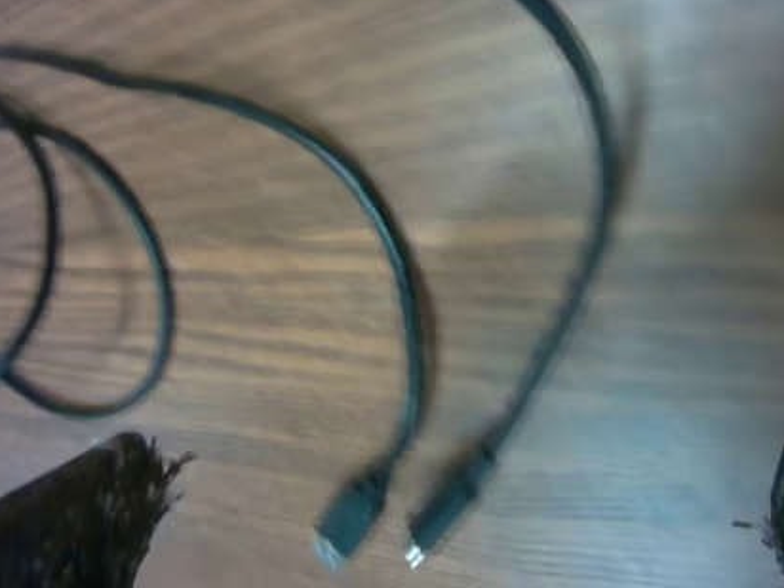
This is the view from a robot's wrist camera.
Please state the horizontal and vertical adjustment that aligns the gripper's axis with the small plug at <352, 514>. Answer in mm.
It's 41 mm to the left and 96 mm down.
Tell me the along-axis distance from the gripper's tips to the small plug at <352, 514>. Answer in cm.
Still 8 cm.
